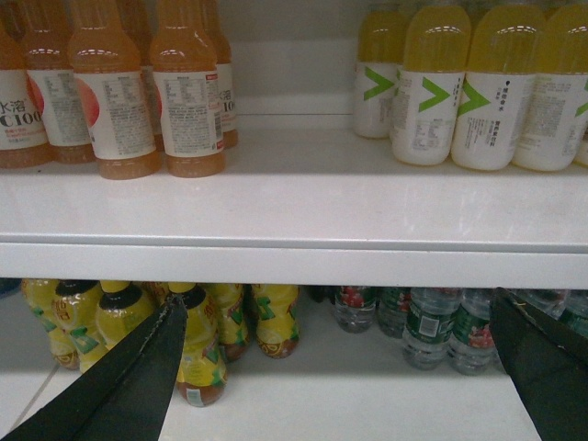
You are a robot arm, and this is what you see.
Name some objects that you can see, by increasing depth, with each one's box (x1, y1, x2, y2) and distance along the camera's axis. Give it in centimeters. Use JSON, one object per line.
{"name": "orange juice bottle", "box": [68, 0, 161, 179], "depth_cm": 34.0}
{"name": "orange juice bottle", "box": [151, 0, 225, 177], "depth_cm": 34.1}
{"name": "yellow juice bottle", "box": [451, 0, 545, 171], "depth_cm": 35.8}
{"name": "orange juice bottle", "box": [117, 0, 164, 152], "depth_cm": 36.6}
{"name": "yellow juice bottle", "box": [513, 0, 588, 171], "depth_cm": 37.3}
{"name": "yellow juice bottle", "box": [390, 0, 470, 165], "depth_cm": 38.1}
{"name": "orange juice bottle", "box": [20, 0, 96, 164], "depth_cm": 38.5}
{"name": "orange juice bottle", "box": [0, 21, 52, 168], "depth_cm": 41.1}
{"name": "yellow tea bottle", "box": [96, 280, 156, 350], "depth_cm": 41.4}
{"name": "yellow tea bottle", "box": [51, 280, 107, 373], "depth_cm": 43.3}
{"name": "yellow juice bottle", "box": [353, 4, 408, 139], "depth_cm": 45.6}
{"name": "yellow tea bottle", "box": [168, 282, 227, 407], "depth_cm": 46.2}
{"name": "yellow tea bottle", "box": [20, 279, 79, 369], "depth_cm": 46.3}
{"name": "orange juice bottle", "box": [199, 0, 238, 148], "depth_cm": 47.5}
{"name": "clear water bottle", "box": [402, 288, 460, 370], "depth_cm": 50.0}
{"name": "clear water bottle", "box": [447, 288, 494, 376], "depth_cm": 50.0}
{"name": "yellow tea bottle", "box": [252, 284, 300, 358], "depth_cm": 52.2}
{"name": "clear water bottle", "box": [377, 288, 411, 339], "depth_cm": 56.7}
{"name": "clear water bottle", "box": [334, 286, 377, 334], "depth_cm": 57.4}

